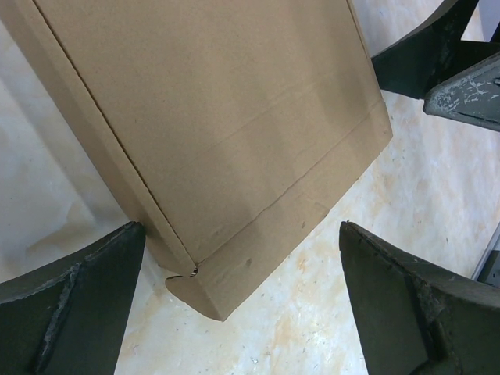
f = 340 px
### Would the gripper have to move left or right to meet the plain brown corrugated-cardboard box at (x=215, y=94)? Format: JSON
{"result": "left"}

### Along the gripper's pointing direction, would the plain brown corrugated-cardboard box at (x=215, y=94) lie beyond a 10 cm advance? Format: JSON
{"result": false}

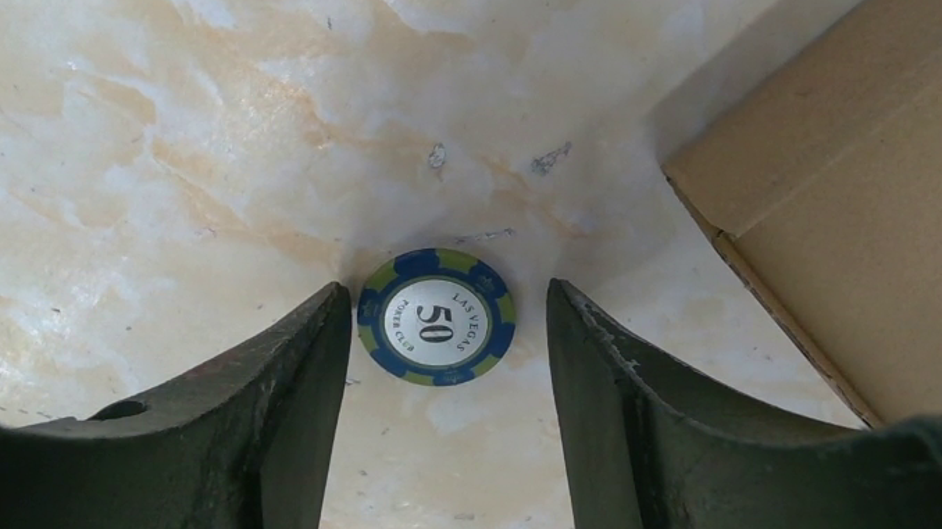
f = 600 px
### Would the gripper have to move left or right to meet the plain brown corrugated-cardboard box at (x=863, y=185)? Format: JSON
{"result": "right"}

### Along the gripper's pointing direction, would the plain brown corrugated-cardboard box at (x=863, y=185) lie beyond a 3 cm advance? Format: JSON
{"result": false}

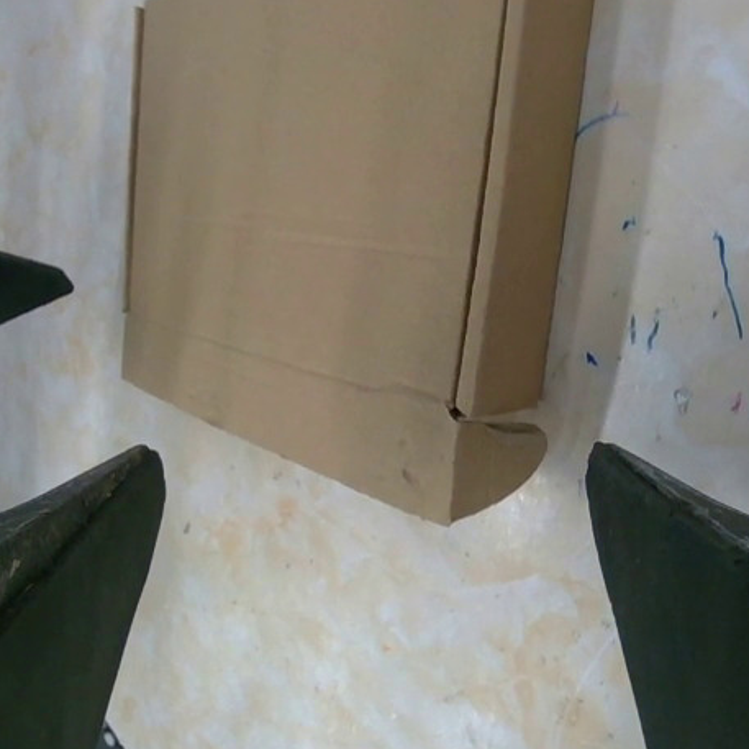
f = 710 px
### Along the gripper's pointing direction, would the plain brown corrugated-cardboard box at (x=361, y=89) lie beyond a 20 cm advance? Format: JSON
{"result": false}

